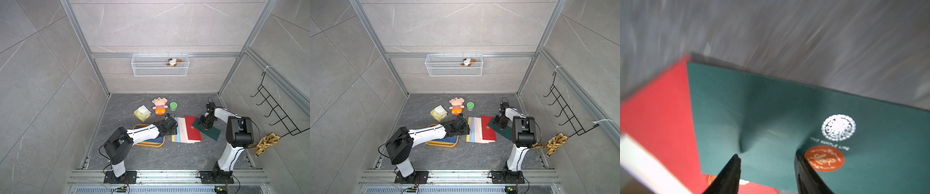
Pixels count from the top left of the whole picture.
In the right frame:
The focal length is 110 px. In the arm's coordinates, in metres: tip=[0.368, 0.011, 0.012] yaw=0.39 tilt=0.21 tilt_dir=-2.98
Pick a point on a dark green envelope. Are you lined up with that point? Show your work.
Dark green envelope: at (771, 109)
Going straight down, the gripper lands at: (772, 153)
Error right in the picture ~ -0.001 m
Error up in the picture ~ 0.045 m
Picture right, in the arm's axes = (cos(yaw), sin(yaw)) = (cos(0.39), sin(0.39)) = (0.925, 0.380)
Picture up, in the arm's axes = (-sin(yaw), cos(yaw)) = (-0.380, 0.925)
Move = error right * picture right + error up * picture up = -0.001 * (0.925, 0.380) + 0.045 * (-0.380, 0.925) = (-0.018, 0.041) m
Target = tip + move = (0.368, 0.011) + (-0.018, 0.041) = (0.350, 0.052) m
Distance to move = sqrt((-0.018)**2 + 0.041**2) = 0.045 m
Lined up (within 0.02 m)? 0.045 >= 0.02, so no
